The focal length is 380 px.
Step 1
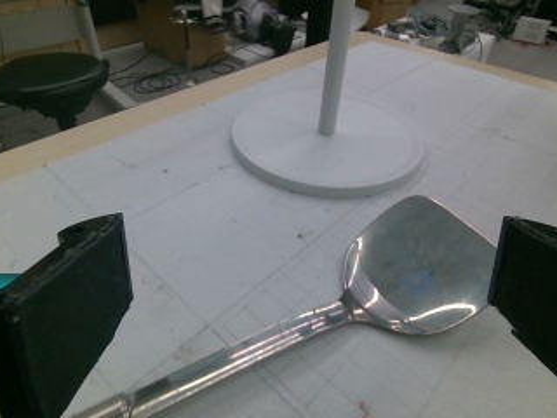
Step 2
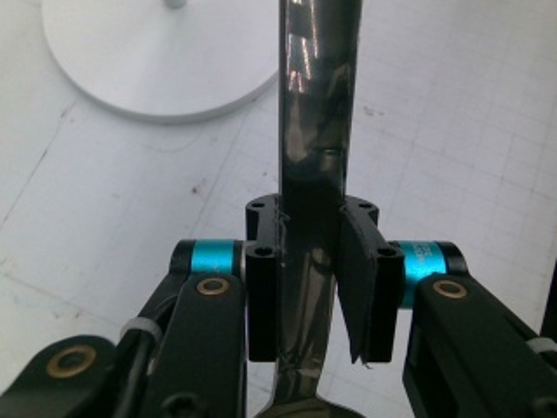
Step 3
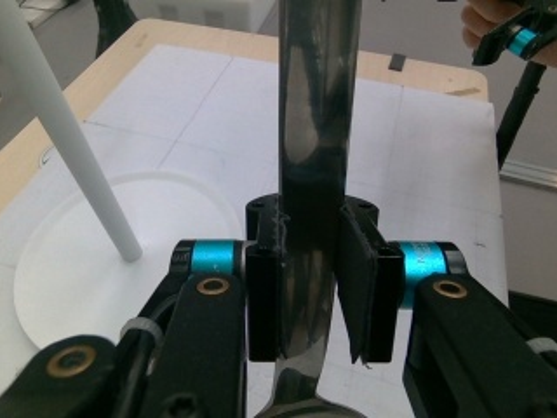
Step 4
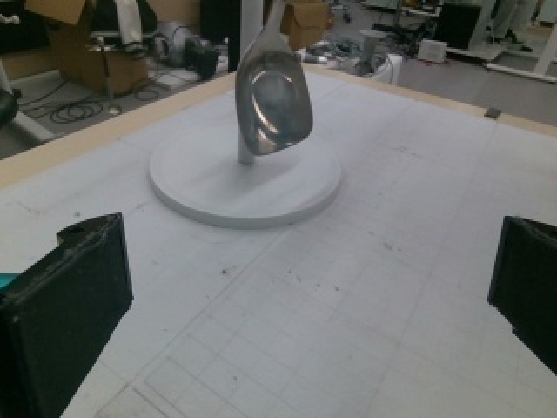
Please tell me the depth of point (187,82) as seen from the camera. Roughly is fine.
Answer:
around 2303 millimetres
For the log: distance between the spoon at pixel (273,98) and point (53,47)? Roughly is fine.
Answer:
around 2419 millimetres
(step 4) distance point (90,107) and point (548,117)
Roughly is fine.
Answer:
around 2771 millimetres
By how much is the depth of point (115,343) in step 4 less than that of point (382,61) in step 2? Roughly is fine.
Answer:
62 millimetres
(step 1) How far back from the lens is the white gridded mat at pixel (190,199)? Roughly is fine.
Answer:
around 342 millimetres
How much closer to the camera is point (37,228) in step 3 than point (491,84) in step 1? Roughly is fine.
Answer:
208 millimetres
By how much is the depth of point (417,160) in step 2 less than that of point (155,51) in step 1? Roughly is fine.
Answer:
2053 millimetres
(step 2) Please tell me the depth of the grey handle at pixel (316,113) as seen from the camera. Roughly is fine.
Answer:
around 81 millimetres
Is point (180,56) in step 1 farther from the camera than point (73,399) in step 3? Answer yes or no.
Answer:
yes
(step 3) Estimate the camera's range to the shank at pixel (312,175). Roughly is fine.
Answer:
around 87 millimetres
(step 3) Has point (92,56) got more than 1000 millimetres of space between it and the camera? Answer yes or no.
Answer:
yes
